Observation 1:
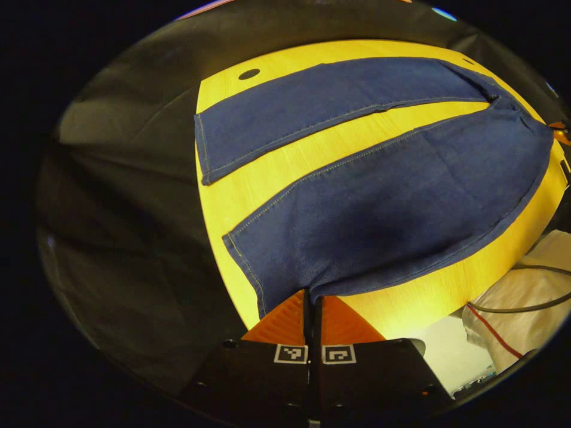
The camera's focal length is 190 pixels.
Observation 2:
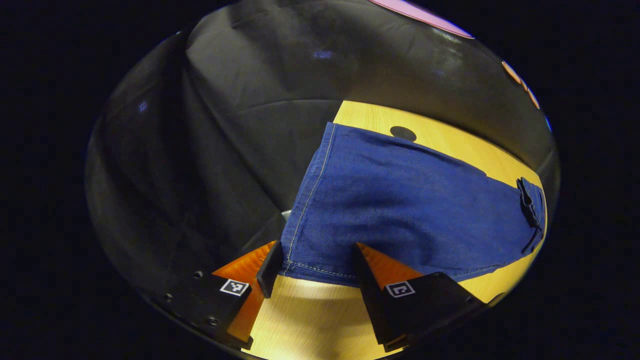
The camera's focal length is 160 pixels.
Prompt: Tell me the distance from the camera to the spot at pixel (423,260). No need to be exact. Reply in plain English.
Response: I'd say 12 cm.

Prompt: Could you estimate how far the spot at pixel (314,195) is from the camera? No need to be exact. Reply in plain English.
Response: That's 17 cm.

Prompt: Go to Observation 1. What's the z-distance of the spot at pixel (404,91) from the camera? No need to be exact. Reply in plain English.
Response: That's 21 cm.

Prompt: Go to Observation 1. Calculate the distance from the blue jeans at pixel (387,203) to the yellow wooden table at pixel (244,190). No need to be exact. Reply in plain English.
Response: My estimate is 17 cm.

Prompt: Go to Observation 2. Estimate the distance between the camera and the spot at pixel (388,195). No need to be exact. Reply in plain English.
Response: 16 cm.

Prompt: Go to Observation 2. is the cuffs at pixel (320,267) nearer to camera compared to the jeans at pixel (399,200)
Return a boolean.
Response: True

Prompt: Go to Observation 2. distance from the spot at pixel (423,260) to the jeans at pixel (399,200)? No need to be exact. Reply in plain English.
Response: Around 8 cm.

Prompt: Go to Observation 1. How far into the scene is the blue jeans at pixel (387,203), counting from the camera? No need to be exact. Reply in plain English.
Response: 18 cm.

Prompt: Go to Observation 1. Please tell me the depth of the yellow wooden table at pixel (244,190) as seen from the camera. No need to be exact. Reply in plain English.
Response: Depth: 23 cm.

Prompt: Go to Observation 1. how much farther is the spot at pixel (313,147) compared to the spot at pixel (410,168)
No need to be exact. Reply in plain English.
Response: 4 cm, approximately.

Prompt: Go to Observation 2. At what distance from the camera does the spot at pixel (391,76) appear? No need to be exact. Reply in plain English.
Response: The camera is 22 cm from the spot at pixel (391,76).

